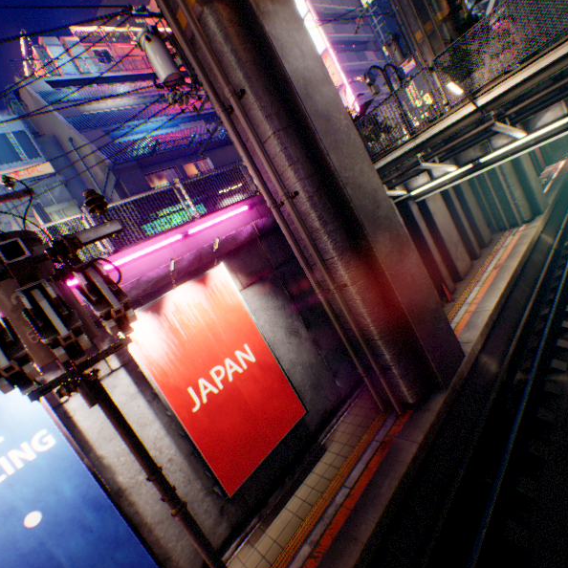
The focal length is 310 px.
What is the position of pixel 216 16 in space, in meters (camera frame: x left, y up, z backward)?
(1.47, 5.80, -6.71)

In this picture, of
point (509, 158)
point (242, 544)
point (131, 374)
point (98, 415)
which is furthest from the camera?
point (509, 158)

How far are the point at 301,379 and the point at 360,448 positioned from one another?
7.51 feet

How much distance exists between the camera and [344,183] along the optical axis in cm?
737

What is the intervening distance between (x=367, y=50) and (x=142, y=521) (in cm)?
4879

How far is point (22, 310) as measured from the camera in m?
3.59

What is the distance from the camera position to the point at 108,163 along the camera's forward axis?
1631 cm

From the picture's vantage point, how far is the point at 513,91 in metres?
7.08

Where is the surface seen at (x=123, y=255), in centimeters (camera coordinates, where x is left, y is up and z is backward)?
(372, 65, -705)

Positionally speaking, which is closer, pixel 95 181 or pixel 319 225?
pixel 319 225

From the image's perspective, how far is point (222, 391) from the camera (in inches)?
265

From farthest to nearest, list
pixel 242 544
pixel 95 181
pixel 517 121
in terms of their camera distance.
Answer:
pixel 95 181 → pixel 517 121 → pixel 242 544

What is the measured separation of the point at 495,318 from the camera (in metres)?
10.7

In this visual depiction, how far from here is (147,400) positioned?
646 cm

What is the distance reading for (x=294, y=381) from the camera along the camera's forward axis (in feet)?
28.4

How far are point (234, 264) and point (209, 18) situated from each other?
550 cm

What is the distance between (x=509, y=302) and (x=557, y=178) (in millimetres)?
16279

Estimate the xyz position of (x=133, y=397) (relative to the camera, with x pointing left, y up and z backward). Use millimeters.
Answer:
(3151, -2374, -6318)

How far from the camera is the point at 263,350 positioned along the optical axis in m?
7.53

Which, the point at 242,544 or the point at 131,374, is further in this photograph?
the point at 242,544

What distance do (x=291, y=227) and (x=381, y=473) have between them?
20.1ft

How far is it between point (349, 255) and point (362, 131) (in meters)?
4.57
